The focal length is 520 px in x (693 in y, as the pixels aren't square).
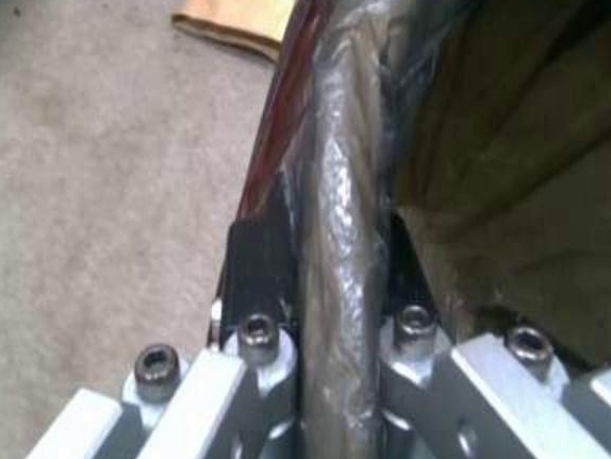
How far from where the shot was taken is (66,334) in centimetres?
51.6

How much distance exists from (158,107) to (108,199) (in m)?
0.135

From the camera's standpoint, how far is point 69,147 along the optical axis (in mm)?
626

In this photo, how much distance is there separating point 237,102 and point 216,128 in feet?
0.164

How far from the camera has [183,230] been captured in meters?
0.607

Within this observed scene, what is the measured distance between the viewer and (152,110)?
68.8cm

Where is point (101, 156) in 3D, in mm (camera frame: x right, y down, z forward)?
(-256, -69, 633)

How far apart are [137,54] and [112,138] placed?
13.3 centimetres

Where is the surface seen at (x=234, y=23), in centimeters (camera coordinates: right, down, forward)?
(-10.2, -21.9, 72.6)

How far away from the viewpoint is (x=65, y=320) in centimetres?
52.3

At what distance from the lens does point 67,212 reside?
586 mm

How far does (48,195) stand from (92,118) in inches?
4.20

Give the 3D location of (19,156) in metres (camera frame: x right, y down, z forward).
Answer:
(-0.346, -0.066, 0.601)

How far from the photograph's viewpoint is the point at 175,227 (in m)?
0.608

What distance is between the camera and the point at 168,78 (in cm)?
72.2

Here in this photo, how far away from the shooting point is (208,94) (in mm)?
716
